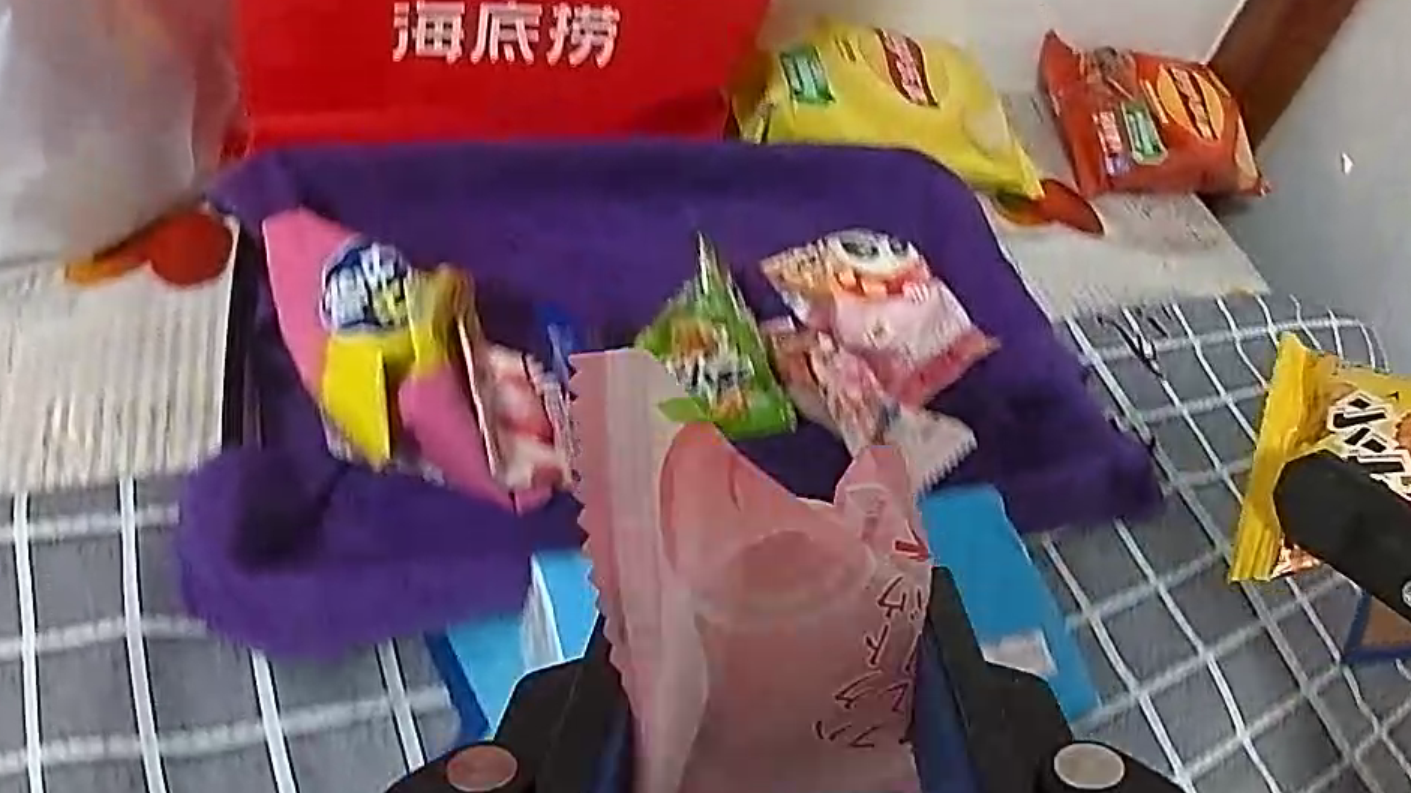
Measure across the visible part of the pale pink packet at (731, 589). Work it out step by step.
Physical size ≈ 4.3 cm
Opposite edges: (600, 610), (928, 560)
Size in the image = √((928 − 600)² + (610 − 560)²) = 332 px
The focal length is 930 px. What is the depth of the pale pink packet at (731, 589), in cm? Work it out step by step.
Depth = focal length × physical size ÷ size in the image = 930 × 4.3 ÷ 332 = 12.0 cm
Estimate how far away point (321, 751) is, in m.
0.233
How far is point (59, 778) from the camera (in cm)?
19.2
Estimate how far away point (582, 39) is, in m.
0.365
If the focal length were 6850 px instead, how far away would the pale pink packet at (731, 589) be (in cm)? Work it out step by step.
Depth = focal length × physical size ÷ size in the image = 6850 × 4.3 ÷ 332 = 88.7 cm
